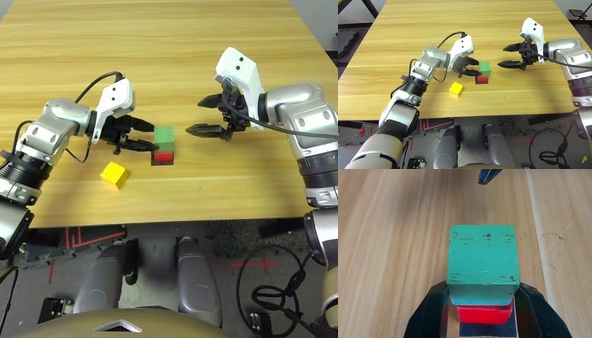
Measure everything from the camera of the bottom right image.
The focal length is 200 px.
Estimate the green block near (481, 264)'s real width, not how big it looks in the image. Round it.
4 cm
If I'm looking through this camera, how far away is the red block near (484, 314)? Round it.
15 cm
